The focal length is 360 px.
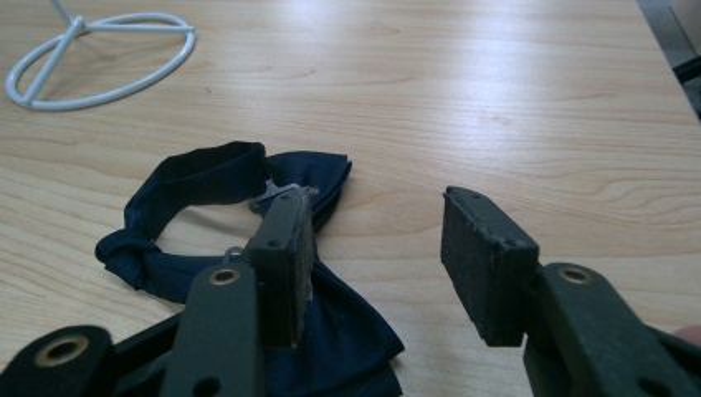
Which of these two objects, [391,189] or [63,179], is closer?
[391,189]

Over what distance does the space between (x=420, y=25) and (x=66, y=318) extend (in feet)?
0.905

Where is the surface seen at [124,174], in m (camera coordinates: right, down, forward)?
(-0.121, -0.013, 0.192)

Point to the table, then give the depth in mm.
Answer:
(511, 91), 211 mm

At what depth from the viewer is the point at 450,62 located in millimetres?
236

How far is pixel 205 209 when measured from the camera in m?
0.172

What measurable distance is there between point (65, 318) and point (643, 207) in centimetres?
24.4

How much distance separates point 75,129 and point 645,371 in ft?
0.918

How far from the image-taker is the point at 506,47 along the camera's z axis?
24.2cm

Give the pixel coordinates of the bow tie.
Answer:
(205, 177)

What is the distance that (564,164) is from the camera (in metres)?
0.173

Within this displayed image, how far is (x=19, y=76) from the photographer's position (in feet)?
0.881

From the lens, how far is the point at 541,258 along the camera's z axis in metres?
0.142

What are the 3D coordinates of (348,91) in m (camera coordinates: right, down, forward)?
(-0.001, -0.066, 0.224)

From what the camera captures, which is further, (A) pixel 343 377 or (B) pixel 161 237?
(B) pixel 161 237

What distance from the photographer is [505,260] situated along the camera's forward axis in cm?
7.1

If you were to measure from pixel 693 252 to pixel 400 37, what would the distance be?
0.209m

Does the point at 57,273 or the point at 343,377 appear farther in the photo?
the point at 57,273

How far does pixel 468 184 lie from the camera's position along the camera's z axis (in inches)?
6.67
